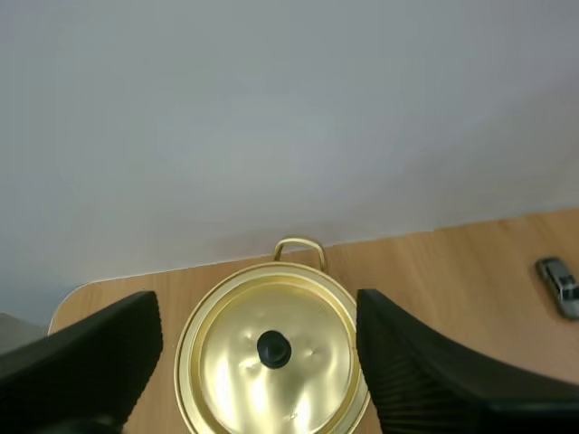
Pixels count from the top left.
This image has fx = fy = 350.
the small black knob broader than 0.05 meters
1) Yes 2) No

2) No

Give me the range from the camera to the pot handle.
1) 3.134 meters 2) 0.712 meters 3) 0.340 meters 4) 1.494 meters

3) 0.340 meters

